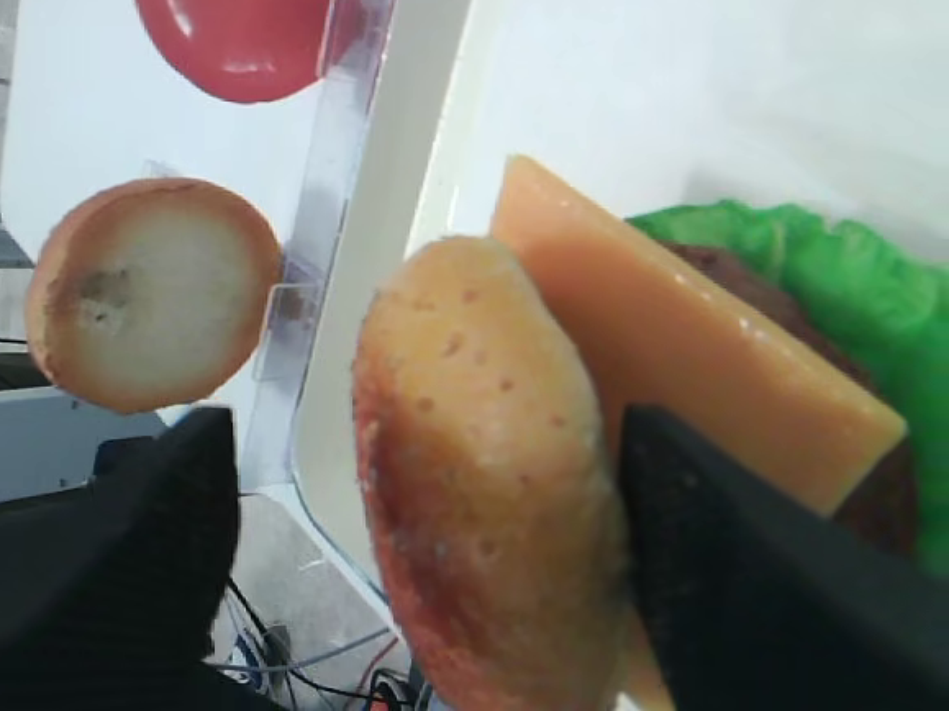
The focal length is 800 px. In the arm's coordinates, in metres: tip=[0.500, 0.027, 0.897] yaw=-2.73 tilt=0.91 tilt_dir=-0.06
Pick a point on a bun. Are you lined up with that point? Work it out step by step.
Bun: pixel (484, 531)
Spot straight below the gripper: (426, 456)
Gap right in the picture ≈ 0.017 m
Gap up in the picture ≈ -0.006 m
Picture right, in the arm's axes = (cos(yaw), sin(yaw)) = (cos(-2.73), sin(-2.73)) = (-0.916, -0.400)
Picture up, in the arm's axes = (-sin(yaw), cos(yaw)) = (0.400, -0.916)
Move = gap right * picture right + gap up * picture up = 0.017 * (-0.916, -0.400) + (-0.006) * (0.400, -0.916) = (-0.018, -0.001) m
Target = tip + move = (0.500, 0.027) + (-0.018, -0.001) = (0.482, 0.026) m
Distance to move = sqrt((-0.018)^2 + (-0.001)^2) = 0.018 m
Lined up (within 0.02 m)? 0.018 < 0.02, so yes
